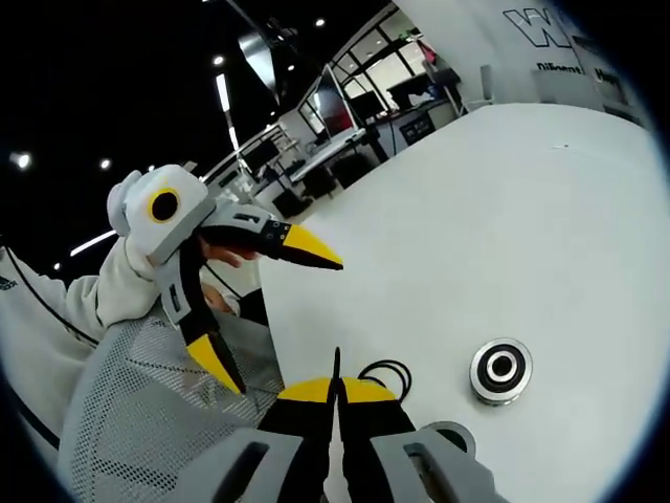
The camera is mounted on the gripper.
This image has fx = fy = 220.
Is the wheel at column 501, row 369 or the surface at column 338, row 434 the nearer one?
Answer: wheel at column 501, row 369
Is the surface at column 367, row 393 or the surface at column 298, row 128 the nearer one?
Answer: surface at column 367, row 393
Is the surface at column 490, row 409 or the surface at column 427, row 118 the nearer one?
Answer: surface at column 490, row 409
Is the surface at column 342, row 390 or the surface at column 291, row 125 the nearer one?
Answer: surface at column 342, row 390
